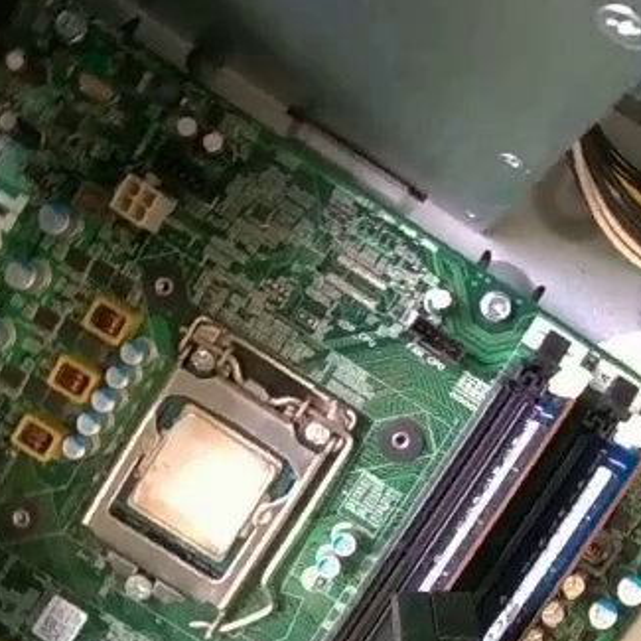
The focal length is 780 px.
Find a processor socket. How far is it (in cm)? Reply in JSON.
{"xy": [239, 446], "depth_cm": 20.5}
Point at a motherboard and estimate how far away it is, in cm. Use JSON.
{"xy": [156, 403], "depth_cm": 20.6}
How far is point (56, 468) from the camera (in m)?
0.211
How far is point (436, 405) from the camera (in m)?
0.209
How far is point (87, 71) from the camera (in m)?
0.201
